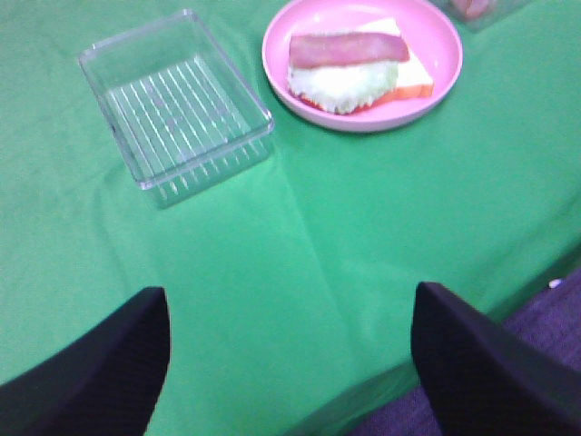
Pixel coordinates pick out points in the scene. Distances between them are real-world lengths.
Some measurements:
how far between the point at 86,341 and the point at 527,159
44 cm.
Quick one: depth of the point at 86,341?
9 cm.
depth of the point at 215,48
47 cm.
Of the point at 249,346 and the point at 527,159, which is a longer way from the camera?
The point at 527,159.
The point at 19,219: less than 25 cm from camera?
No.
Guess how far the point at 576,205 is from the lens.
41 cm.
the depth at the point at 32,197?
43 cm.
